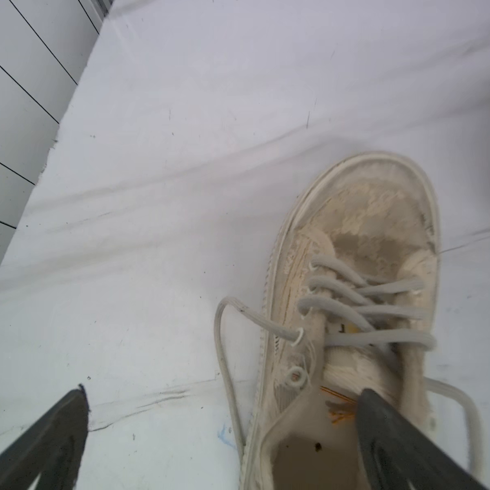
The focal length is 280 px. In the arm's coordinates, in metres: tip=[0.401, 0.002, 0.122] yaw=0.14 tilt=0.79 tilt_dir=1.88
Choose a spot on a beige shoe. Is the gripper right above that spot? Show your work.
Beige shoe: at (361, 237)
Spot straight below the gripper: (236, 369)
Offset right in the picture ≈ 0.080 m
Offset up in the picture ≈ 0.072 m
Picture right, in the arm's axes = (cos(yaw), sin(yaw)) = (cos(0.14), sin(0.14)) = (0.990, 0.140)
Picture up, in the arm's axes = (-sin(yaw), cos(yaw)) = (-0.140, 0.990)
Move = offset right · picture right + offset up · picture up = 0.080 · (0.990, 0.140) + 0.072 · (-0.140, 0.990) = (0.069, 0.082) m
Goal = tip + move = (0.401, 0.002) + (0.069, 0.082) = (0.470, 0.084) m
Distance to move = √(0.069² + 0.082²) = 0.107 m
Lined up (within 0.02 m)? 0.107 ≥ 0.02, so no
